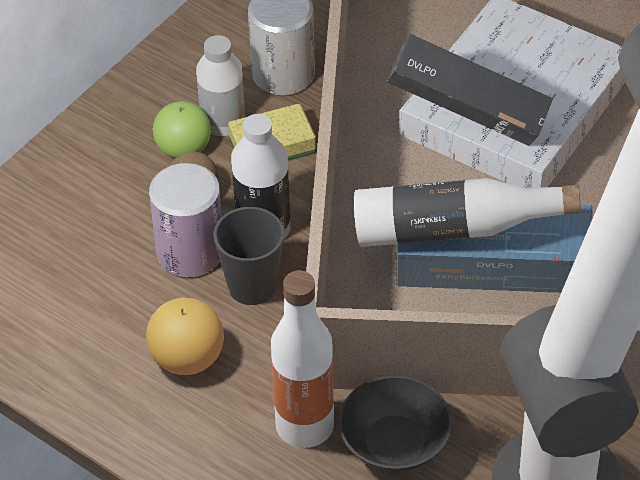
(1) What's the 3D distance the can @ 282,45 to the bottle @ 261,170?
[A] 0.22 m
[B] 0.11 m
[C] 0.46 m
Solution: [A]
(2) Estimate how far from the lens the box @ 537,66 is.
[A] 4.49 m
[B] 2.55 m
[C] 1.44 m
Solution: [B]
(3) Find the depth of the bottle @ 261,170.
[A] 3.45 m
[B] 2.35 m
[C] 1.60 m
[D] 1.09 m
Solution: [B]
